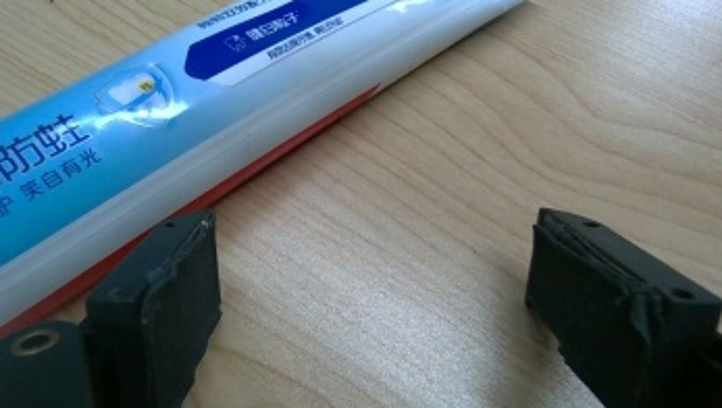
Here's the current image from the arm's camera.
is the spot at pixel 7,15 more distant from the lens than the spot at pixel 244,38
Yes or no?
Yes

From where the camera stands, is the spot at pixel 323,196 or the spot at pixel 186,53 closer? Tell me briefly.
Closer: the spot at pixel 186,53

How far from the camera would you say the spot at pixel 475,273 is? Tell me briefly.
About 11.1 centimeters from the camera.

